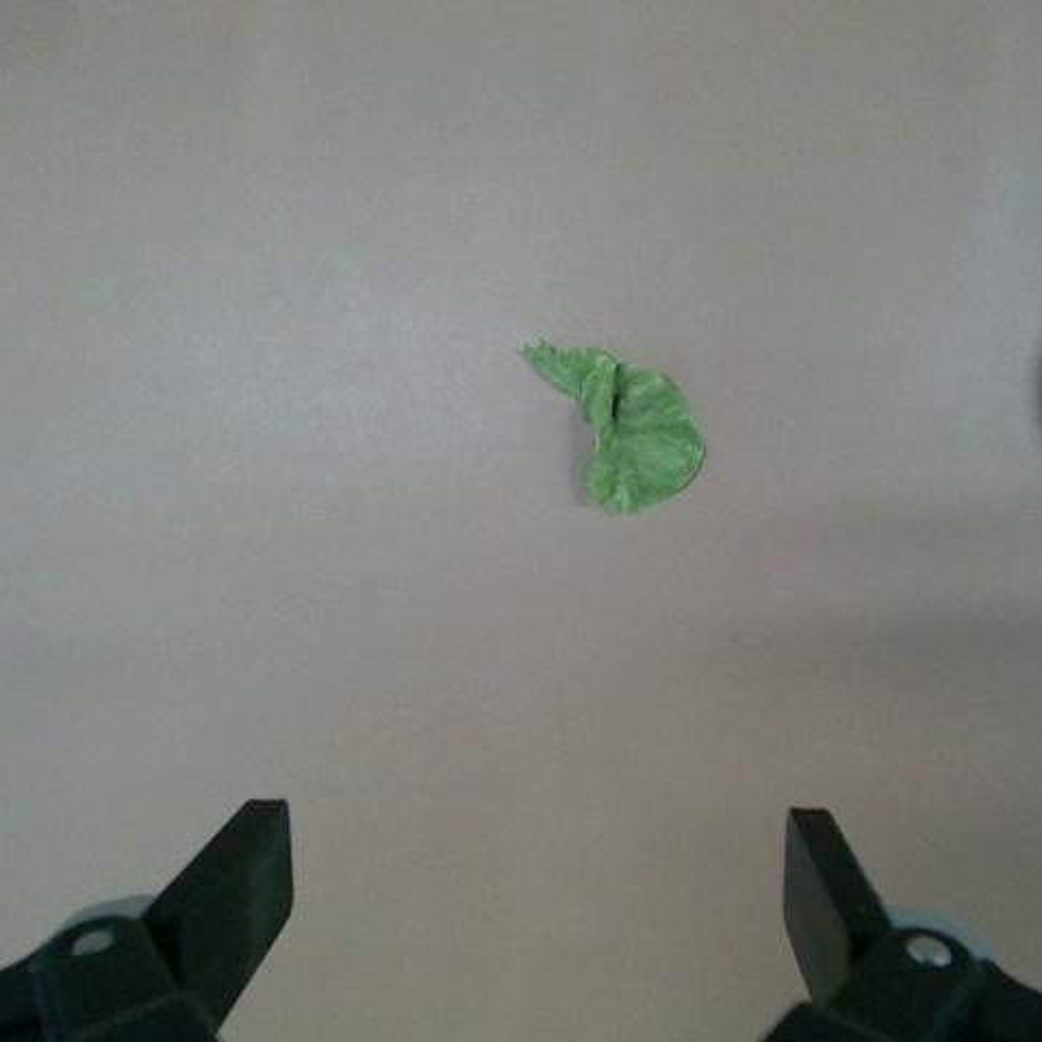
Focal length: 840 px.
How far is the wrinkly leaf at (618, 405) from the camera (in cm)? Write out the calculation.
Real span ~ 11.8 cm
Edges: (595, 350), (659, 500)
Apparent span = sqrt((659 - 595)**2 + (500 - 350)**2) = 163 px
Distance = focal length * real span / apparent span = 840 * 11.8 / 163 = 60.8 cm
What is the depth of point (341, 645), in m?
0.649
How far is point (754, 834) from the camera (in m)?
0.647
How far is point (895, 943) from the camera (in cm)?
10.8
